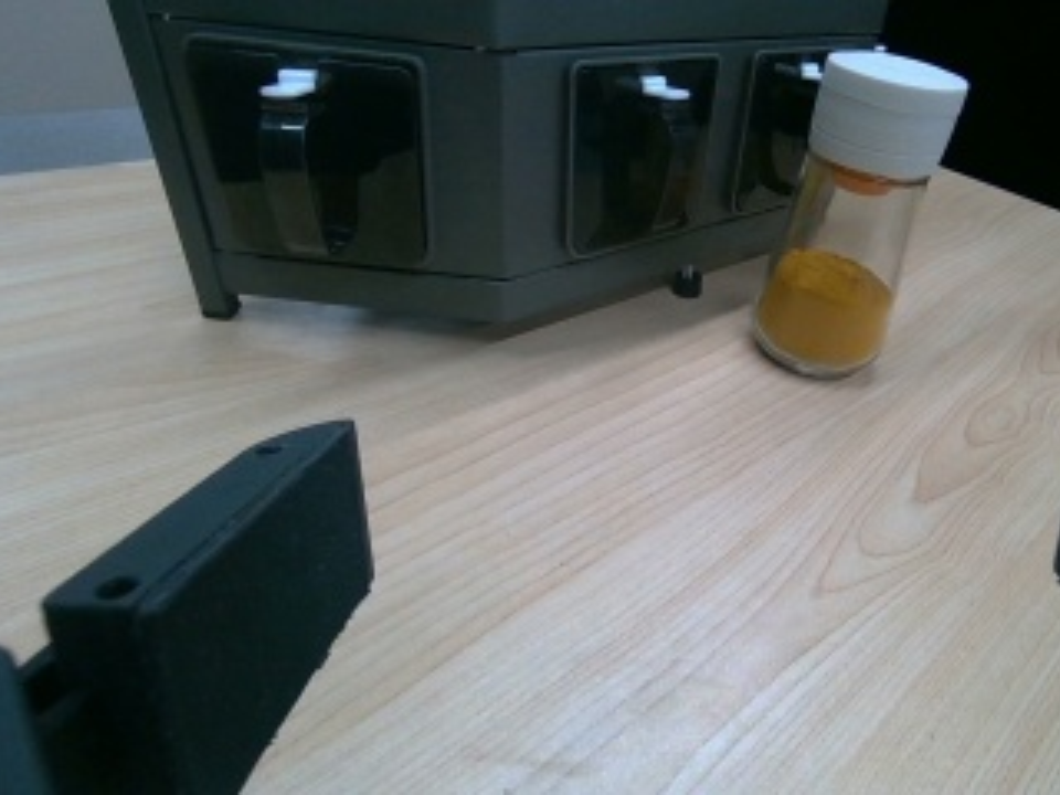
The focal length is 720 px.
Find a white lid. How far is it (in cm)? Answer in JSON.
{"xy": [892, 97], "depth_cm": 32.6}
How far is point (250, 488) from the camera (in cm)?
7.2
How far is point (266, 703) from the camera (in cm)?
7.2
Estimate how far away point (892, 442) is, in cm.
37.9
